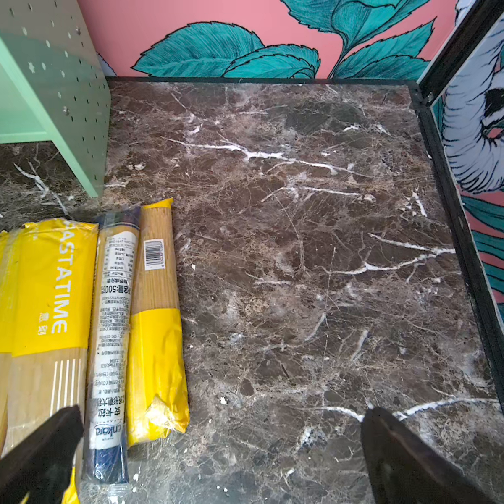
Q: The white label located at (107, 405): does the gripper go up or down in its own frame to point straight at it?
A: Down.
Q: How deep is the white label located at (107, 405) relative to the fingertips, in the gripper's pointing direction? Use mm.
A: 128 millimetres.
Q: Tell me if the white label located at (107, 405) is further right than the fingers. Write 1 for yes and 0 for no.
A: 0
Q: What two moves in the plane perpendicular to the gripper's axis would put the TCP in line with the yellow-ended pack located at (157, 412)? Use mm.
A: 61 millimetres to the left, 170 millimetres down.
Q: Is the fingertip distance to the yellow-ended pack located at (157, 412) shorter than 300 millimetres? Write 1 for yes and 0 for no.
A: 1
